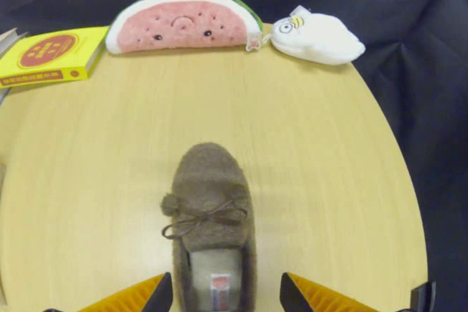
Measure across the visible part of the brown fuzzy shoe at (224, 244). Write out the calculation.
True size ≈ 8.0 cm
Edge pixels: (172, 247), (255, 243)
Size in pixels = √((255 - 172)² + (247 - 243)²) = 83 px
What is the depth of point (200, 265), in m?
0.19
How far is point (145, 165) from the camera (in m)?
0.29
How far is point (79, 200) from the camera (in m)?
0.25
